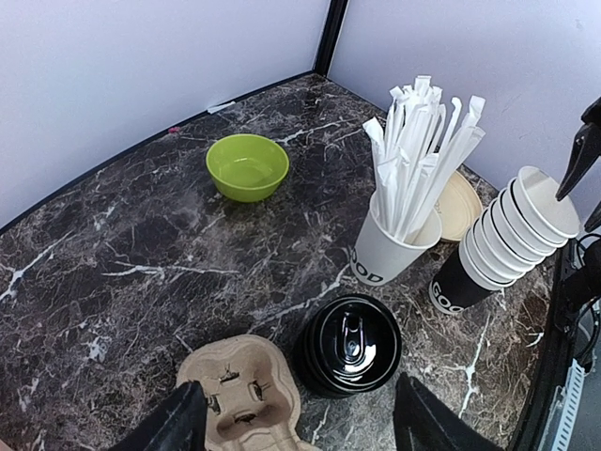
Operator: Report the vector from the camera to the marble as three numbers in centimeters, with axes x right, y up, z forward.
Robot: (-18.7, -5.0, 35.9)
